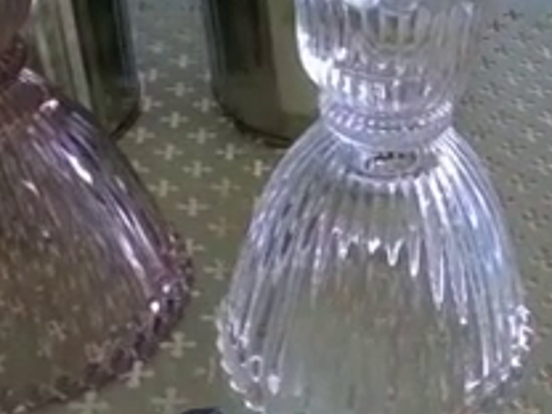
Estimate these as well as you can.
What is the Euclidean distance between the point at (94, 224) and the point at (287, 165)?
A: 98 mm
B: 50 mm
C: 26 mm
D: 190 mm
B
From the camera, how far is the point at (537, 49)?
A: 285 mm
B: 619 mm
A
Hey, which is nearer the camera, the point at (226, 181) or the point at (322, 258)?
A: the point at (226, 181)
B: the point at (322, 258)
B
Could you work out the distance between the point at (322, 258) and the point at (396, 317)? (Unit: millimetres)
16 mm
